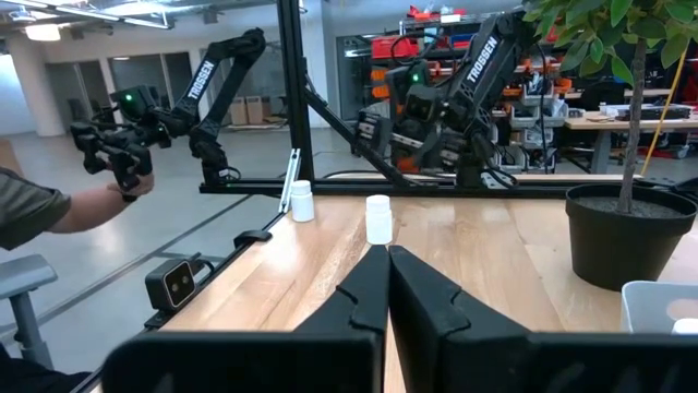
1. whether the point at (479, 334) is farther from the viewer than the point at (72, 255)
Return JSON.
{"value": false}
2. whether the point at (148, 259) is farther from the viewer than the point at (83, 44)
Return JSON.
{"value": false}
3. whether the point at (237, 108) is farther from the viewer than the point at (588, 86)
Return JSON.
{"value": true}
